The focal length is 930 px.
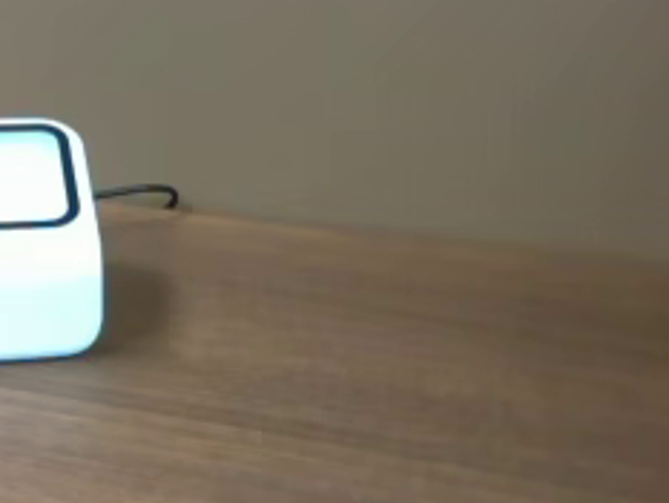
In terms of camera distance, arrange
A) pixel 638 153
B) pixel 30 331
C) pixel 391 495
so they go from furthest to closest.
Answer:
pixel 638 153 → pixel 30 331 → pixel 391 495

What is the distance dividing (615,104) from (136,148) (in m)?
0.30

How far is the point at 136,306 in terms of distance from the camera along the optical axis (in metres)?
0.51

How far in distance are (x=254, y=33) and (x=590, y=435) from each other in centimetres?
30.8

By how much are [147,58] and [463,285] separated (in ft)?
0.81

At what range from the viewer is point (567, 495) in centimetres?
41.7

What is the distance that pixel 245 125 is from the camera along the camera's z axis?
616 millimetres

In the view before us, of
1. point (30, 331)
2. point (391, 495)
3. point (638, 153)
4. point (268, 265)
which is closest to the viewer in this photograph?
point (391, 495)

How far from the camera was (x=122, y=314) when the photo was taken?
1.645 feet

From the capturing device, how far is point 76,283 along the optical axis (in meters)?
0.44

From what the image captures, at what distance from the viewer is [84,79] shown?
60.4 cm

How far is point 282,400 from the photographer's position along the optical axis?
1.475ft

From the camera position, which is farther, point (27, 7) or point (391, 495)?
point (27, 7)

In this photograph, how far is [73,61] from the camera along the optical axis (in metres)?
0.60

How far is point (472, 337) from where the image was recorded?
0.53m

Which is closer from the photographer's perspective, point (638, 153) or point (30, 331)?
point (30, 331)

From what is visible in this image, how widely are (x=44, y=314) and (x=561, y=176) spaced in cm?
34.7

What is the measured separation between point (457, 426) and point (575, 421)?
0.194 feet

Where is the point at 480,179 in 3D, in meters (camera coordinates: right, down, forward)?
(0.091, -0.047, 0.630)

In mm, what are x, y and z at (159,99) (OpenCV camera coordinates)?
(-117, -101, 609)

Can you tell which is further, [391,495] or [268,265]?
[268,265]

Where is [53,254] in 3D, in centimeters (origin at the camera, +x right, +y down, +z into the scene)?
(-13.6, 0.1, 43.5)

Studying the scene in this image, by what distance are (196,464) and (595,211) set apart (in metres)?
0.35
